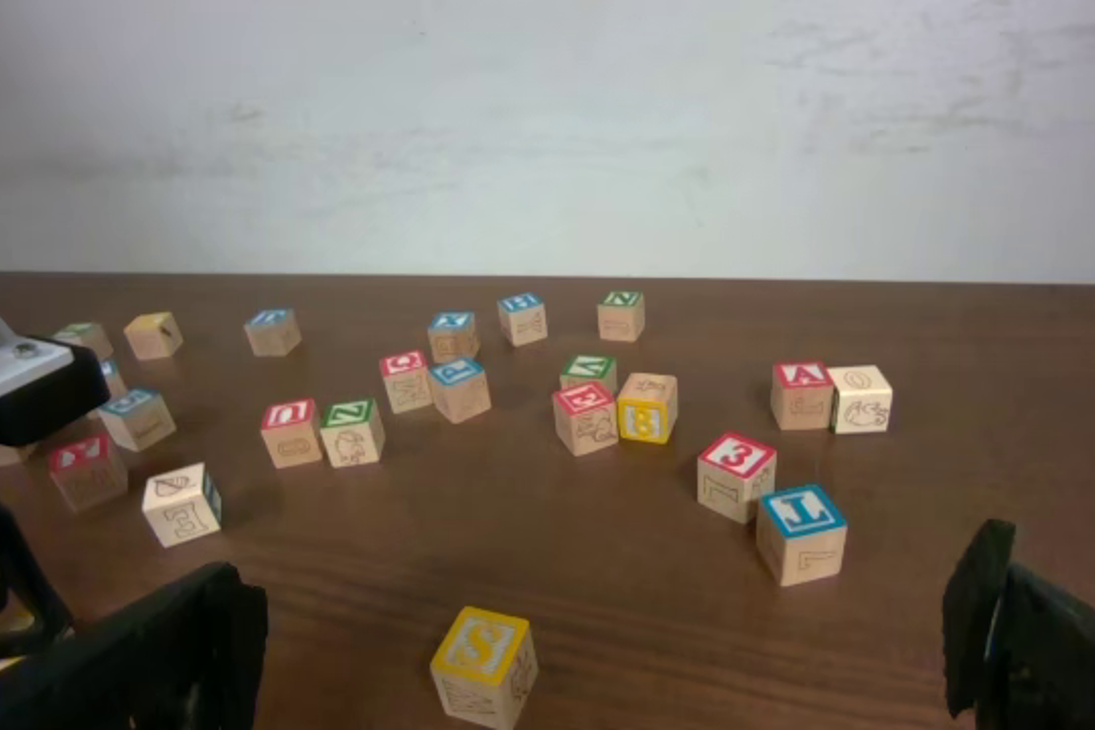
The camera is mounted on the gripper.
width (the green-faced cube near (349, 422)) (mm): 35
